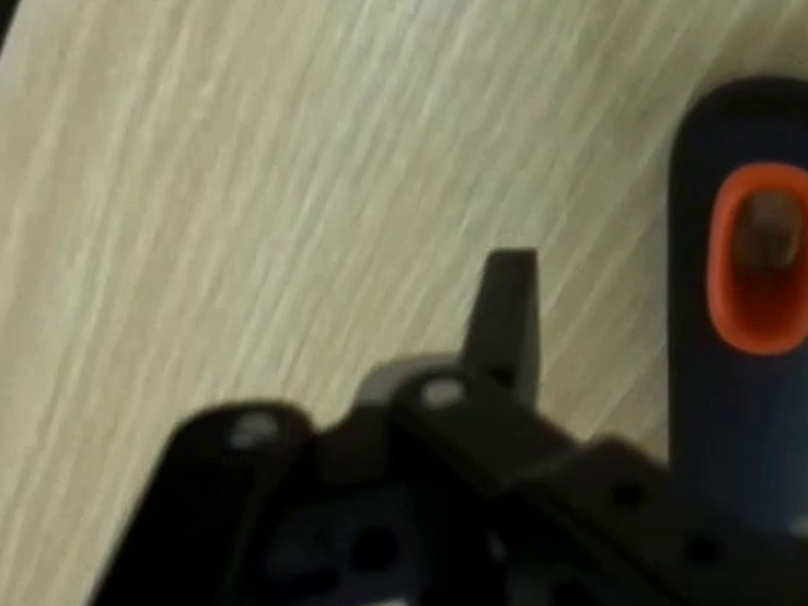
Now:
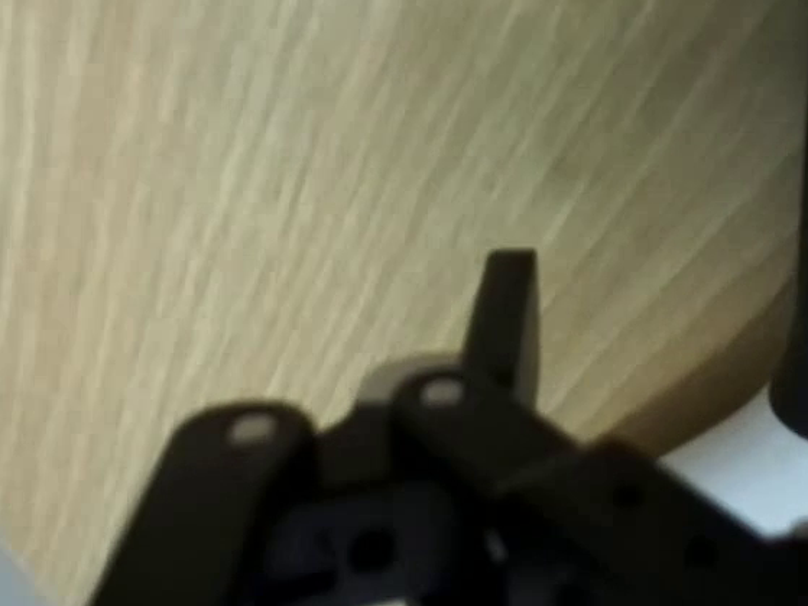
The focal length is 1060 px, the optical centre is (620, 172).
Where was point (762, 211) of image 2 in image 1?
[654, 384]
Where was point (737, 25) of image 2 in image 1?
[626, 237]
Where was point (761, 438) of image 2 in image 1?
hidden
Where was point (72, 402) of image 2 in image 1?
[87, 545]
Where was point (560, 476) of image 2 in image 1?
on the gripper
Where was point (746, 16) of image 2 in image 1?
[632, 230]
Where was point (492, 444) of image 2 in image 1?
on the gripper
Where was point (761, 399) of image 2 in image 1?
hidden
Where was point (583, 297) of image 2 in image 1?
hidden
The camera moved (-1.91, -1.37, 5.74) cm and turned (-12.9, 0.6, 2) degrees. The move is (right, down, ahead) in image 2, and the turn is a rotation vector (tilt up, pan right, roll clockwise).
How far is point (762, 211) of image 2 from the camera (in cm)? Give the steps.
In image 1: (654, 384)
Lens distortion: small
Corrected for the turn = (654, 384) rotated by (12.9, -0.6, -2) degrees = (645, 142)
Shift in x = 645 − 762 = -117 px
Pixels from centre = 645 − 620 = 25 px
Depth = (focal length × move right − pixels from centre × move ahead) ÷ shift = (1060 × (-1.91) − 25 × 5.74) ÷ (-117) = (-2024.6 − 143.5) ÷ (-117) = -2168.1 ÷ (-117) = 18.5 cm
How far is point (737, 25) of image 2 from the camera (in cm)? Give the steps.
In image 1: (626, 237)
Lens distortion: small
Corrected for the turn = (626, 237) rotated by (12.9, -0.6, -2) degrees = (613, -3)
Shift in x = 613 − 737 = -124 px
Pixels from centre = 613 − 620 = -7 px
Depth = (focal length × move right − pixels from centre × move ahead) ÷ shift = (1060 × (-1.91) − (-7) × 5.74) ÷ (-124) = (-2024.6 − (-40.18)) ÷ (-124) = -1984.42 ÷ (-124) = 16.0 cm
